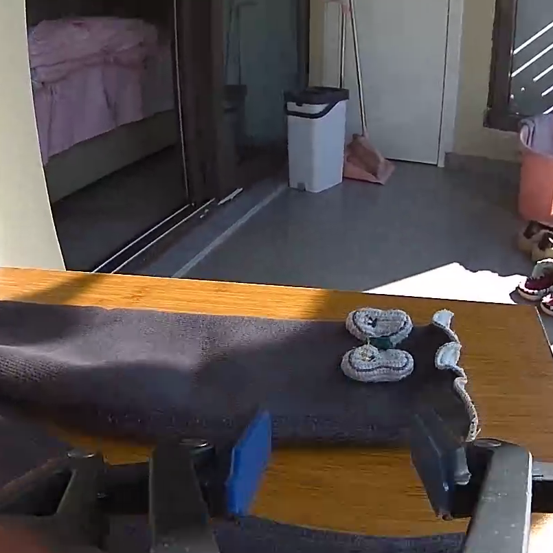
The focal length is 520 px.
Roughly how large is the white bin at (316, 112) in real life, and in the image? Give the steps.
Actual span ≈ 40.6 cm
Edge pixels: (316, 87), (316, 192)
Span in pixels = 192 - 87 = 105 px
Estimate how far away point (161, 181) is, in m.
1.890
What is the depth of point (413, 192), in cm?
200.4
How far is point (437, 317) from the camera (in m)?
0.274
